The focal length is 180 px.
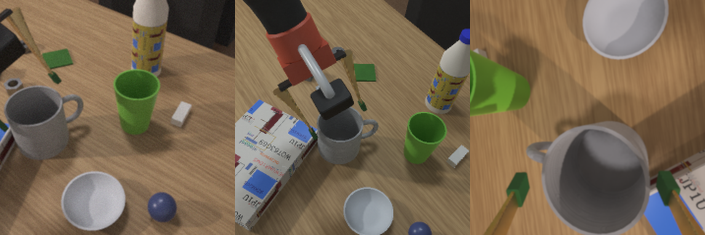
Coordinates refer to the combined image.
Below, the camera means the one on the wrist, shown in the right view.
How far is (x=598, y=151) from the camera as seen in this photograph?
0.714 ft

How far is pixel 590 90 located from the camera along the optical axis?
224mm

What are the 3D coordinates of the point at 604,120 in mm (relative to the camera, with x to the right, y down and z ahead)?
(21, 4, 219)

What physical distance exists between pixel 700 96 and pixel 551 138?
18.4 centimetres

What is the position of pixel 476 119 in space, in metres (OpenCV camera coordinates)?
(-0.174, 0.004, 0.280)

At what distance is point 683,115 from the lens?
0.633 ft

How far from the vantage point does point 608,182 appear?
0.21 meters

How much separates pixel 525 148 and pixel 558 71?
117 mm

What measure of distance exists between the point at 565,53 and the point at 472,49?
16.0cm

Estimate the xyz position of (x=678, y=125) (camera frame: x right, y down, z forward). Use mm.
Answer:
(99, 9, 195)

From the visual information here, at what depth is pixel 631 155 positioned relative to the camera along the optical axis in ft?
0.68

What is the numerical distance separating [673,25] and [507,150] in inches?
10.55

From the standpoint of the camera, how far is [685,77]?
0.628 feet

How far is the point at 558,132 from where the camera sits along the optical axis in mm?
238

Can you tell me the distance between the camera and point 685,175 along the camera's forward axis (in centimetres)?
16.1

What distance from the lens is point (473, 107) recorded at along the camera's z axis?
0.547 ft
